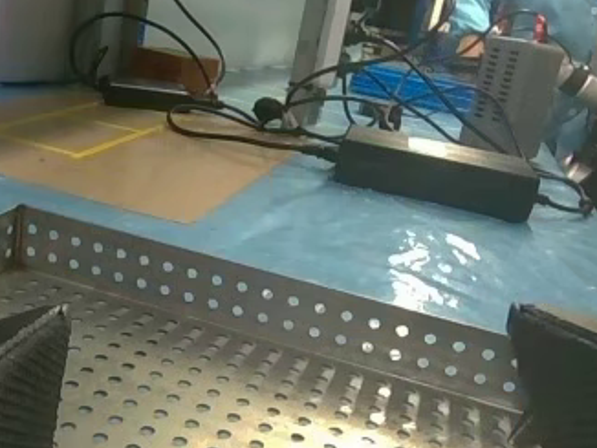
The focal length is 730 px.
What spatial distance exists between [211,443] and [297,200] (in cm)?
39.4

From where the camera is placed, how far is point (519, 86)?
3.796ft

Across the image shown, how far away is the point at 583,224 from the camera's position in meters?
0.80

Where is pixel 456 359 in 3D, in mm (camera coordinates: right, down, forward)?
(81, 70, 381)

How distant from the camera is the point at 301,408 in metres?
0.34

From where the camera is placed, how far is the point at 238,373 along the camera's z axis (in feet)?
1.17

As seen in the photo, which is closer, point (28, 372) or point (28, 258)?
point (28, 372)

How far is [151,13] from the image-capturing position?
1130 mm

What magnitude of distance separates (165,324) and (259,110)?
64.7 cm

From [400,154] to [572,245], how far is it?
188 mm

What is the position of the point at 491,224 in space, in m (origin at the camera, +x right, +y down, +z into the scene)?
(0.186, 0.000, 0.728)

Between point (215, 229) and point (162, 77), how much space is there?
22.43 inches

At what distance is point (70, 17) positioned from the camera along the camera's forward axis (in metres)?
0.99

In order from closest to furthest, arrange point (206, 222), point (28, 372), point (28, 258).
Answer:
point (28, 372)
point (28, 258)
point (206, 222)

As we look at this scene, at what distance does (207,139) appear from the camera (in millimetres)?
853

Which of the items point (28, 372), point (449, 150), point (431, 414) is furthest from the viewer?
point (449, 150)

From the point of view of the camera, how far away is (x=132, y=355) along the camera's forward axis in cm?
35.2

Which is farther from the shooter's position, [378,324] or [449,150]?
[449,150]

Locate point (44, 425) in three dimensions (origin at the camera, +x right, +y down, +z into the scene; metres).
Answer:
(-0.033, 0.026, 0.090)

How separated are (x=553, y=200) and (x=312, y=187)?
327 mm

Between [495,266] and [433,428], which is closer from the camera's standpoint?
[433,428]

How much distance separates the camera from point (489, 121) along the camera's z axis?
1.19 m

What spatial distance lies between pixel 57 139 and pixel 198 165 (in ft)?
0.49
